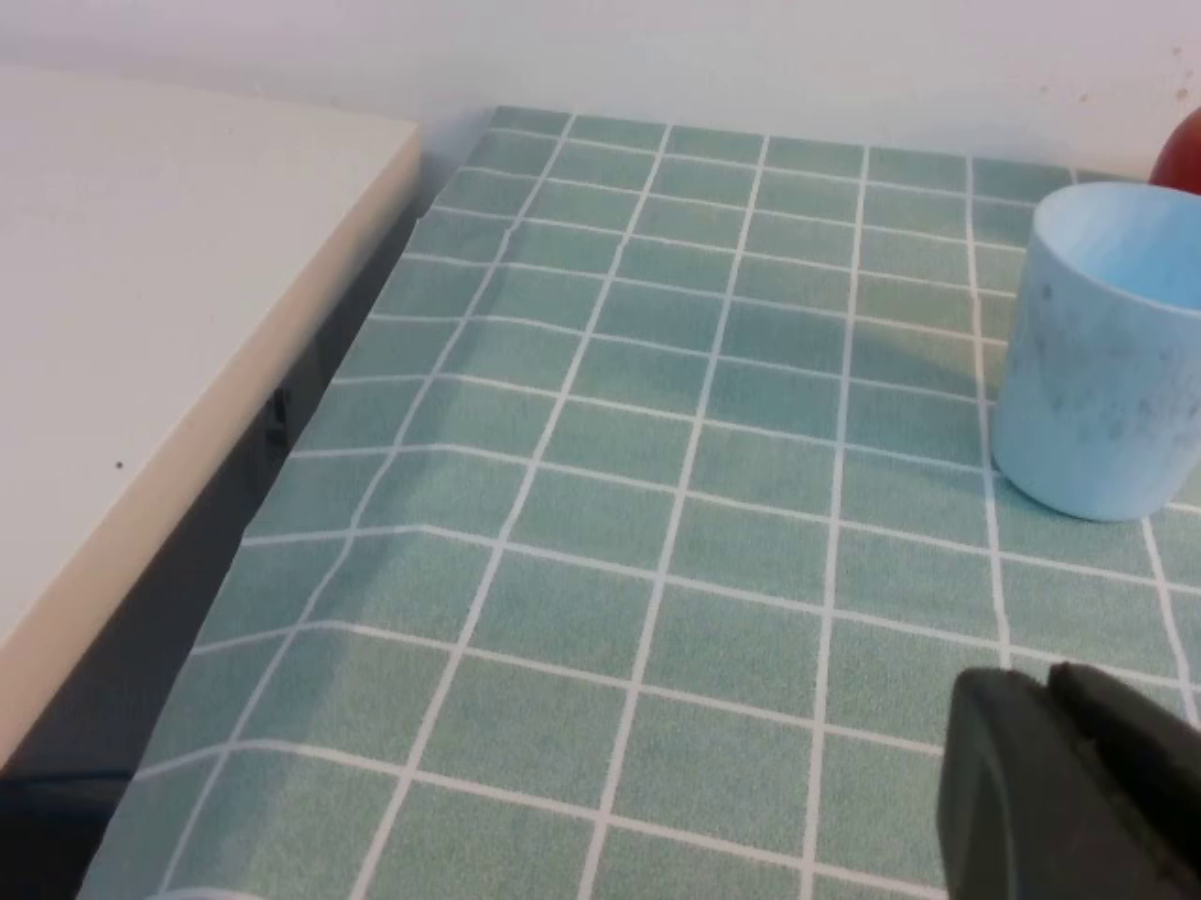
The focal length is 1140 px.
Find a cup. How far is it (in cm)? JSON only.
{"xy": [1106, 349], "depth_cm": 33.2}
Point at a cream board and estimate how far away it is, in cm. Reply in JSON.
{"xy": [132, 319], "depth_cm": 44.4}
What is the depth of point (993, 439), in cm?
40.2
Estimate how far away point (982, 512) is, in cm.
38.1
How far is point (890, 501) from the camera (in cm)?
38.4
